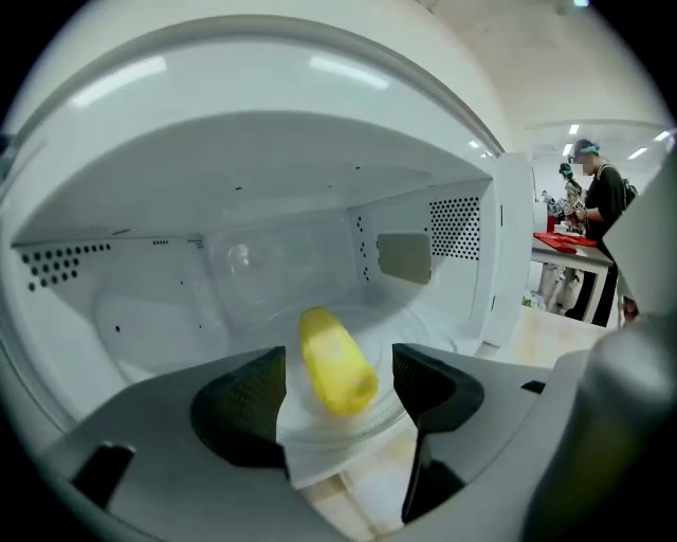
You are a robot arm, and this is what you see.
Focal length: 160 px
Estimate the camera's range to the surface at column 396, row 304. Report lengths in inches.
Looks like 10.3 in.
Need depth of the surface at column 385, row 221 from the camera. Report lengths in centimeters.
25.2 cm from the camera.
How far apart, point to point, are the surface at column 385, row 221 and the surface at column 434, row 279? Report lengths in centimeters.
Roughly 12.0 cm.
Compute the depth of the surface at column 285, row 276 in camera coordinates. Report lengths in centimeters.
28.4 cm.
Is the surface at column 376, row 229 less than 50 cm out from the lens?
yep
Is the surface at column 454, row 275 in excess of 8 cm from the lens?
yep
